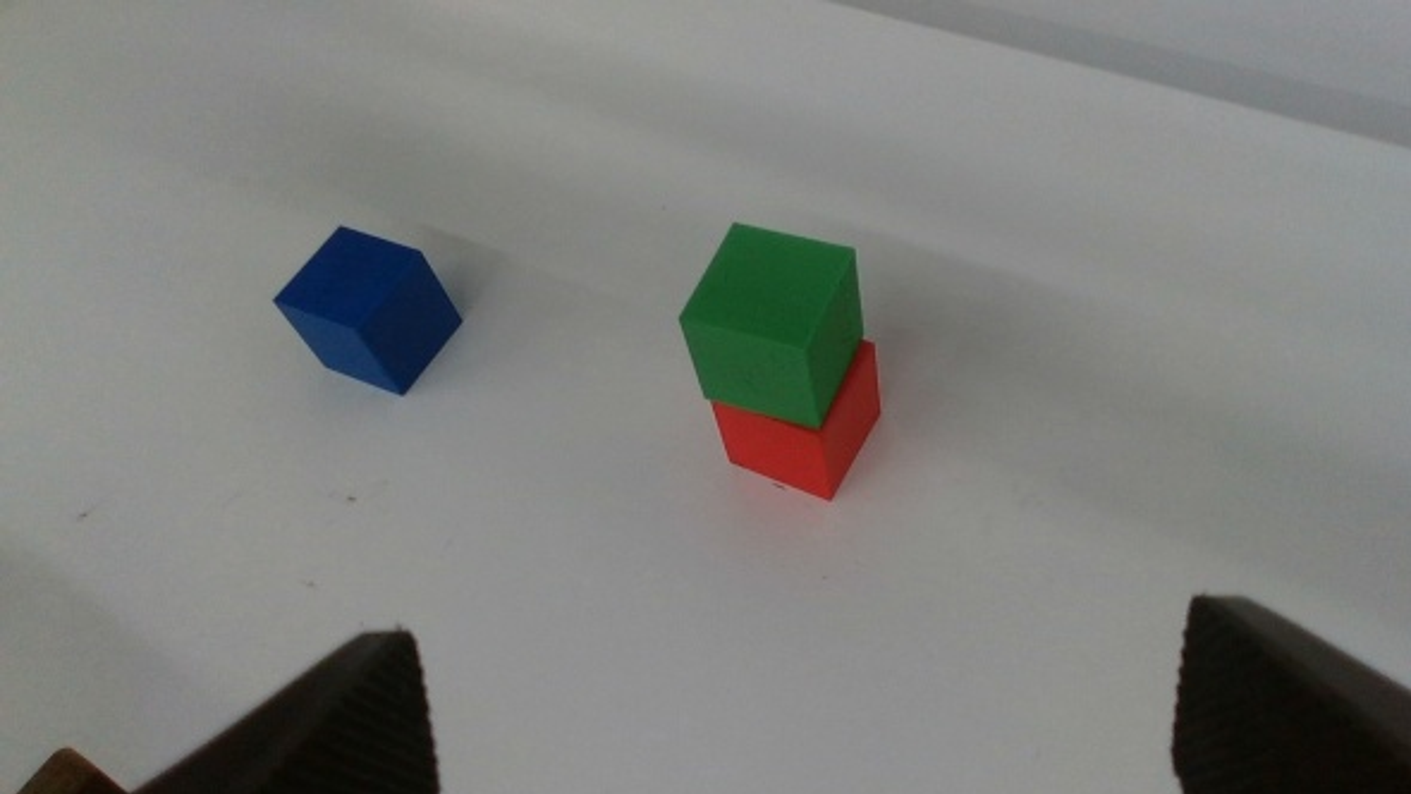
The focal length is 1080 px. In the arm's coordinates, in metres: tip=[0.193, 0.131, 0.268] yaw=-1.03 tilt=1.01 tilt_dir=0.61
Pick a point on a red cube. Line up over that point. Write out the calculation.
Red cube: at (799, 455)
Spot straight below the gripper: below the picture
Gap right in the picture ~ -0.019 m
Gap up in the picture ~ 0.207 m
Picture right, in the arm's axes = (cos(yaw), sin(yaw)) = (cos(-1.03), sin(-1.03)) = (0.515, -0.857)
Picture up, in the arm's axes = (-sin(yaw), cos(yaw)) = (0.857, 0.515)
Move = gap right * picture right + gap up * picture up = -0.019 * (0.515, -0.857) + 0.207 * (0.857, 0.515) = (0.168, 0.123) m
Goal = tip + move = (0.193, 0.131) + (0.168, 0.123) = (0.361, 0.254) m
Length of the move = sqrt(0.168**2 + 0.123**2) = 0.208 m
Lined up already (within 0.02 m)? 0.208 >= 0.02, so no
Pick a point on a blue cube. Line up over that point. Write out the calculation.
Blue cube: at (364, 302)
Spot straight below the gripper: below the picture
Gap right in the picture ~ -0.204 m
Gap up in the picture ~ 0.284 m
Picture right, in the arm's axes = (cos(yaw), sin(yaw)) = (cos(-1.03), sin(-1.03)) = (0.515, -0.857)
Picture up, in the arm's axes = (-sin(yaw), cos(yaw)) = (0.857, 0.515)
Move = gap right * picture right + gap up * picture up = -0.204 * (0.515, -0.857) + 0.284 * (0.857, 0.515) = (0.138, 0.321) m
Goal = tip + move = (0.193, 0.131) + (0.138, 0.321) = (0.331, 0.452) m
Length of the move = sqrt(0.138**2 + 0.321**2) = 0.349 m
Lined up already (within 0.02 m)? 0.349 >= 0.02, so no
